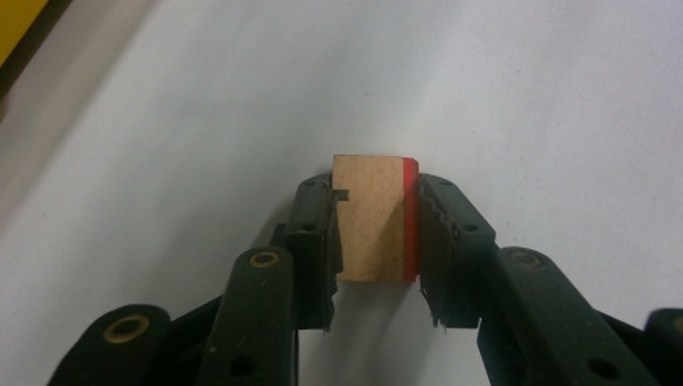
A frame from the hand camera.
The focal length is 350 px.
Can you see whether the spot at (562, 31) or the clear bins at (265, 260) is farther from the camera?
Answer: I can't spot any clear bins.
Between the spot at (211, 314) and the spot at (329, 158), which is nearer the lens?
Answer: It looks like the spot at (211, 314) is nearer.
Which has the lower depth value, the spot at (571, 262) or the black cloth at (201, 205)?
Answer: I don't see the black cloth anywhere in the frame.
